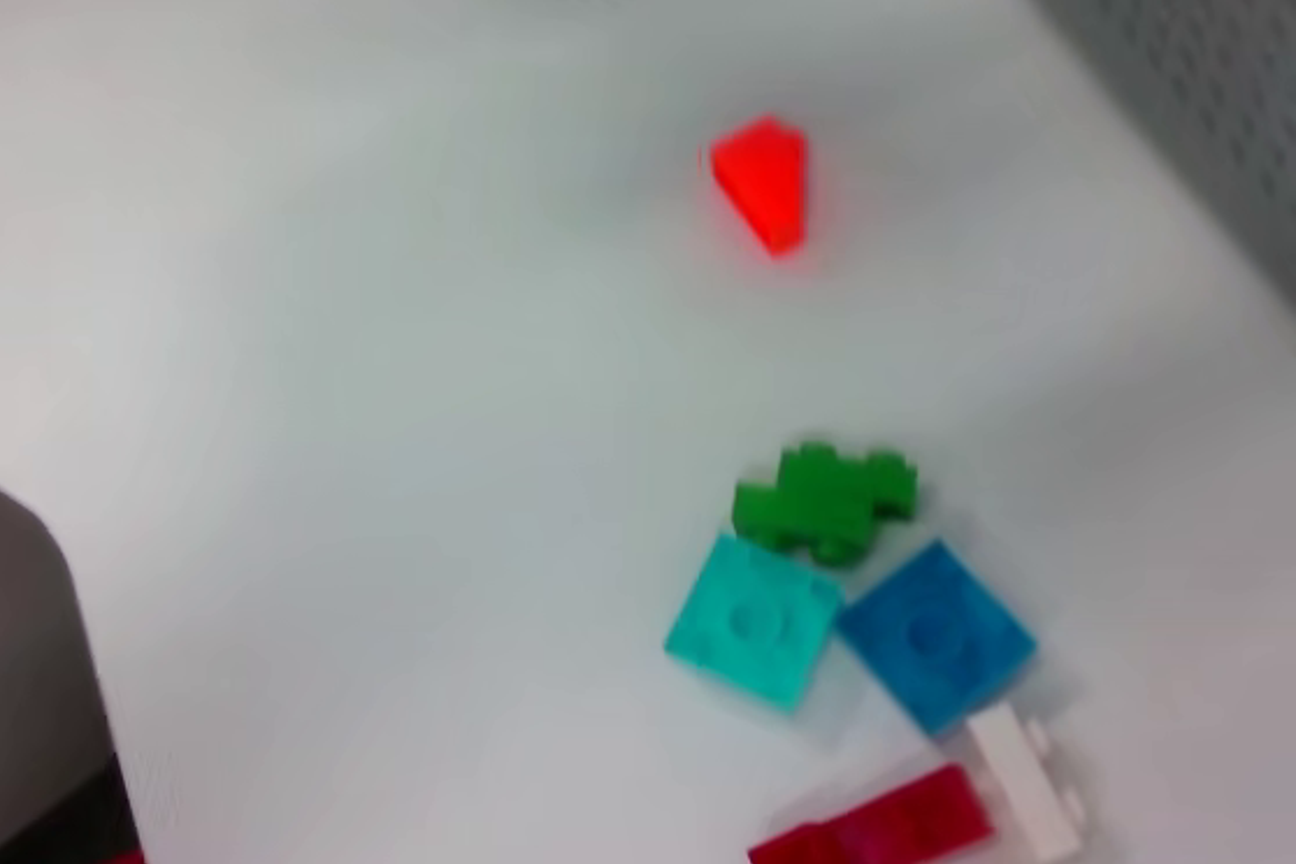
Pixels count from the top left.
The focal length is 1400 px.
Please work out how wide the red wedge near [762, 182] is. roughly 24 millimeters
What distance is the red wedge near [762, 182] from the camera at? Estimated at 363 millimeters.
